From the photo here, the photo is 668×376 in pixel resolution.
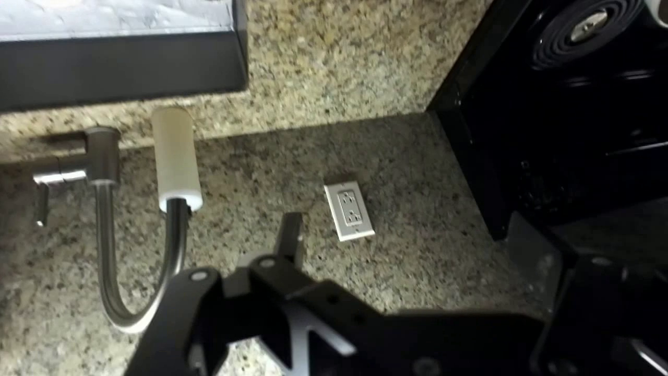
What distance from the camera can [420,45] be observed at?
683 mm

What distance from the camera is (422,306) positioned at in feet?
2.224

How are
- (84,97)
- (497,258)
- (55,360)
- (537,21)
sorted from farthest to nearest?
(497,258), (537,21), (84,97), (55,360)

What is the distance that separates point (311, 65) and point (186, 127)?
0.775 feet

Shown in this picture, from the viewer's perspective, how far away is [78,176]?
2.004ft

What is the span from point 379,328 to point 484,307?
696 millimetres

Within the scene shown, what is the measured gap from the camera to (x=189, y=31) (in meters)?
0.698

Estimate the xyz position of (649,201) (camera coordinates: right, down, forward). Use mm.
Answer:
(681, 29, 833)

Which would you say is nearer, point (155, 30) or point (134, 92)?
point (134, 92)

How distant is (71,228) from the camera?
0.628 meters

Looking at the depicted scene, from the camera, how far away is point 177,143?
2.026ft

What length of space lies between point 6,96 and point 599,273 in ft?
2.497

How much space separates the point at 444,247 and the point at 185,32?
62.9 cm

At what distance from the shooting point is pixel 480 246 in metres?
0.754

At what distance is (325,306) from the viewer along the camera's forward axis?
8.9 cm

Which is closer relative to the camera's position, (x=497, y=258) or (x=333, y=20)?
(x=333, y=20)

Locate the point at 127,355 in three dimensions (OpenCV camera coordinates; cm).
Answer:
(-30.7, 24.5, 56.2)
